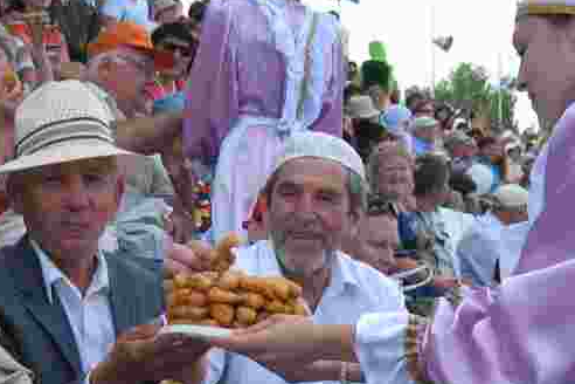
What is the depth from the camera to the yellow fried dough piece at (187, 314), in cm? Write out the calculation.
Edges: (167, 315), (205, 315)
Physical size parallel to the image plane: about 9.3 cm
Size in the image = 205 - 167 = 38 px
Focal length: about 1150 px
Distance from the camera = focal length * physical size / size in the image = 1150 * 9.3 / 38 = 281.4 cm
